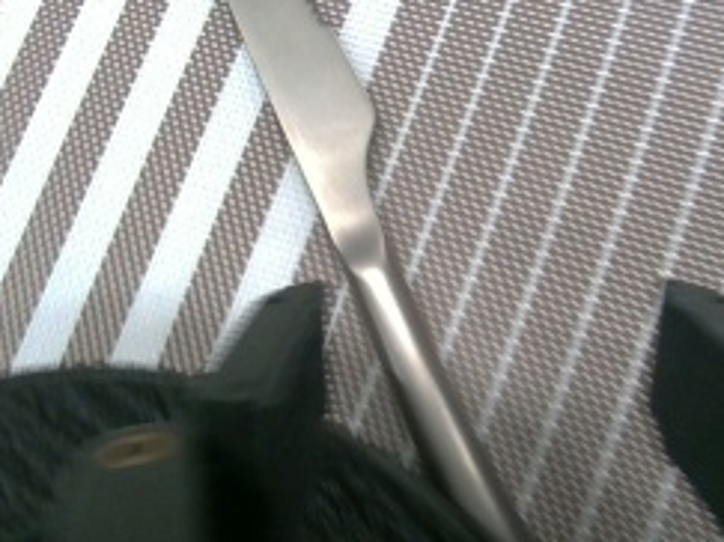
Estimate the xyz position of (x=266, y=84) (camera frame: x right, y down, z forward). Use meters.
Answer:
(-0.022, -0.043, 0.155)

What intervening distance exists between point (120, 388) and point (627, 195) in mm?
107

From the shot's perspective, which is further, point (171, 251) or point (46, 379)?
point (171, 251)

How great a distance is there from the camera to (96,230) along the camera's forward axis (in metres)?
0.158

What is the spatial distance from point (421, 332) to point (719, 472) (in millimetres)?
70

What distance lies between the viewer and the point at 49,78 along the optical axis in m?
0.170

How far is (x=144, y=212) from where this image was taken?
15.6 cm

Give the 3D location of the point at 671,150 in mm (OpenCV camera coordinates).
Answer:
(66, -26, 132)

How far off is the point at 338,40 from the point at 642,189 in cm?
7.7

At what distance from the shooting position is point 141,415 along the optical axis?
0.400 feet

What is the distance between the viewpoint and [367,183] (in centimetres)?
14.5

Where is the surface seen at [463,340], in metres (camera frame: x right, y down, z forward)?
(0.021, 0.015, 0.134)

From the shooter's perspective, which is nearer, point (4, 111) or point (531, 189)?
point (531, 189)

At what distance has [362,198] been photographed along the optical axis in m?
0.144

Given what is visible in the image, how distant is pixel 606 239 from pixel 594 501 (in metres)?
0.053

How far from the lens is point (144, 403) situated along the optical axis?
0.397 ft

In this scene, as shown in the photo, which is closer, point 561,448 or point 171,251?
point 561,448

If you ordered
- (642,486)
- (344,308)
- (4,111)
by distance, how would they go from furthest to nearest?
(4,111) > (344,308) > (642,486)

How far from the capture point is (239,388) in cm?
7.2

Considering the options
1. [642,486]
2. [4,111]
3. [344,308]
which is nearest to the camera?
[642,486]

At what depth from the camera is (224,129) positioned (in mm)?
156

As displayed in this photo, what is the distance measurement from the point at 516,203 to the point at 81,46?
4.52 inches

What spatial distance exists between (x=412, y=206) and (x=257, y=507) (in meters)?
0.084
